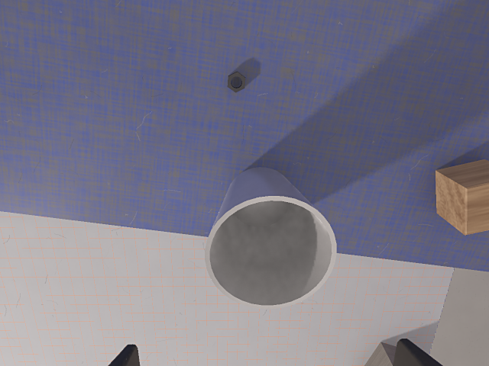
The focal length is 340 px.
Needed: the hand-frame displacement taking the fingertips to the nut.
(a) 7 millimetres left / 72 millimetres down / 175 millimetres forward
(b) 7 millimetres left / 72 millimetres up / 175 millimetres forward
b
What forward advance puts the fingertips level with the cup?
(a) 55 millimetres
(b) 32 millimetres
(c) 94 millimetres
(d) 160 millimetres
d
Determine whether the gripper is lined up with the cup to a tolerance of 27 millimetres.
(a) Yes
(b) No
b
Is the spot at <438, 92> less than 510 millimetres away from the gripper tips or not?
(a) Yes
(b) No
a
